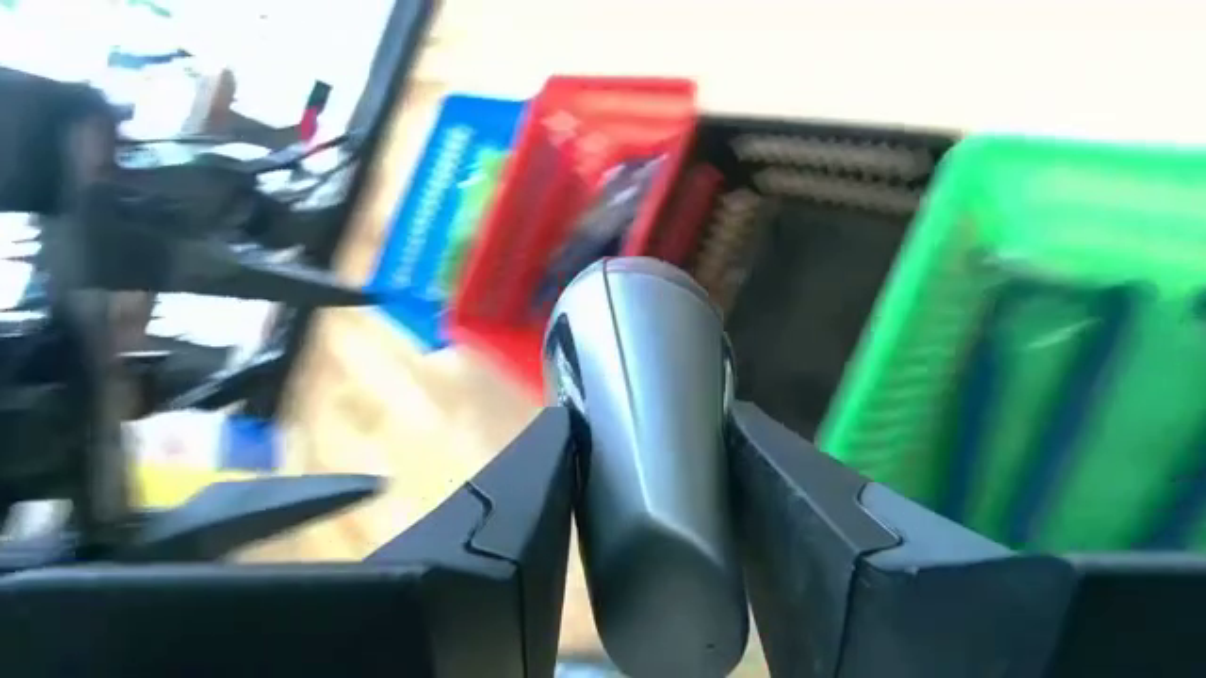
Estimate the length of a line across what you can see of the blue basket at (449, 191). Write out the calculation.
Physical size ≈ 15.1 cm
Opposite edges: (404, 326), (478, 99)
Apparent size = √((478 − 404)² + (326 − 99)²) = 239 px
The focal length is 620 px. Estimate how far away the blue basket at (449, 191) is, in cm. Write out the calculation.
Distance from the camera = focal length × physical size ÷ apparent size = 620 × 15.1 ÷ 239 = 39.2 cm
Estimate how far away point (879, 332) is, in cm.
18.3
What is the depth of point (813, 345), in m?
0.254
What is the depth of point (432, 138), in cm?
41.1
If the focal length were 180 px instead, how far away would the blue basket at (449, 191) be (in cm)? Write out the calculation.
Distance from the camera = focal length × physical size ÷ apparent size = 180 × 15.1 ÷ 239 = 11.4 cm
